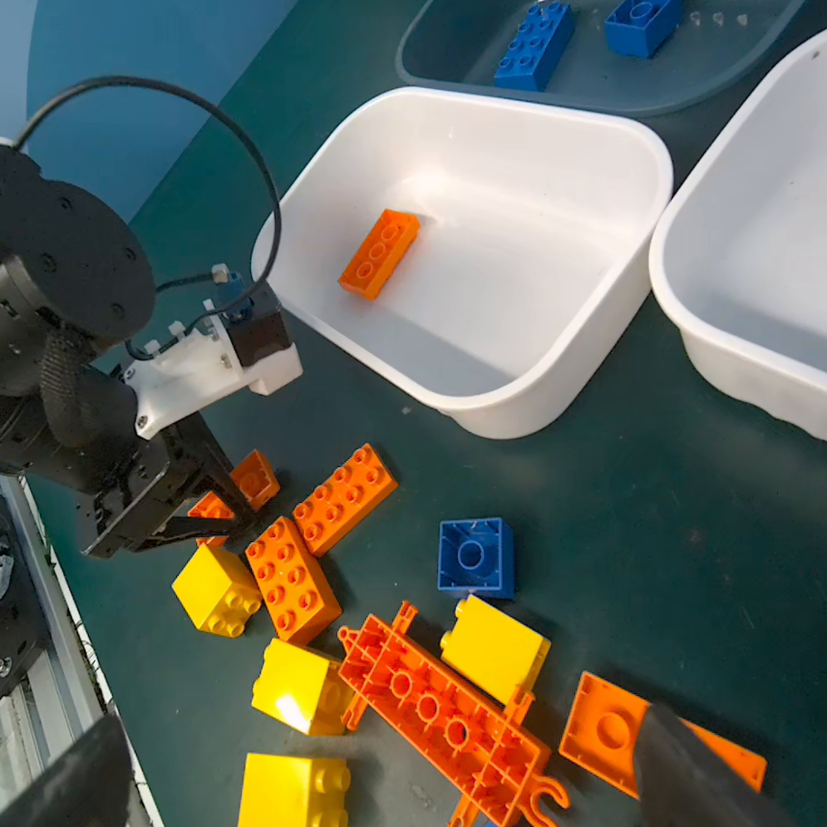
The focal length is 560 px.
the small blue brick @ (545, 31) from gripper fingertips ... 44.8cm.
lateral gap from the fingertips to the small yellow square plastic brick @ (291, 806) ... 3.3cm left.
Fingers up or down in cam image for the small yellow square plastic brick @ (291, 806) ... Down.
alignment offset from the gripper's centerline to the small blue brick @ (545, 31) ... 13.0cm right / 14.1cm up.
